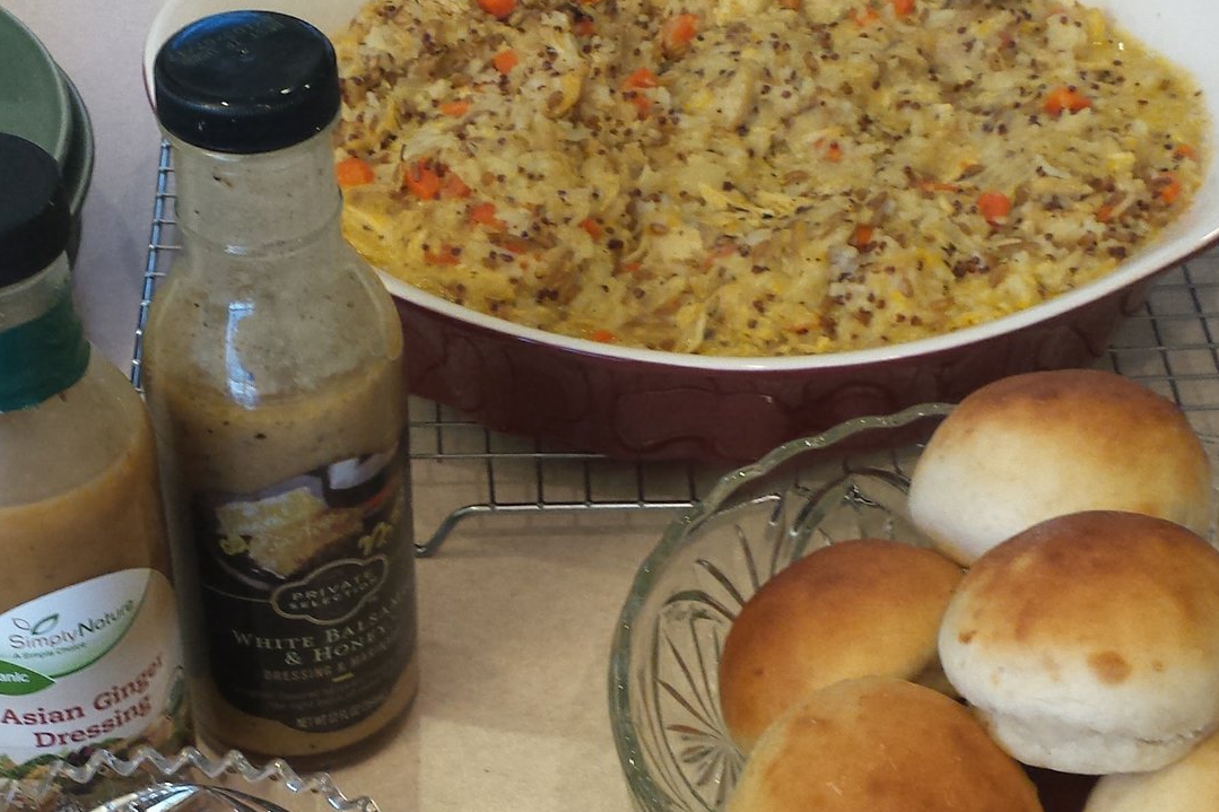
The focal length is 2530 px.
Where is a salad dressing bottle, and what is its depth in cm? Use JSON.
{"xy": [280, 402], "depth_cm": 57.3}
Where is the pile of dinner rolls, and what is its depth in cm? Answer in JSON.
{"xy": [1054, 726], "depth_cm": 55.6}
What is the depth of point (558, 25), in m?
0.818
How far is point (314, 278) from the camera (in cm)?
56.9
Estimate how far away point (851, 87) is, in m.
0.813
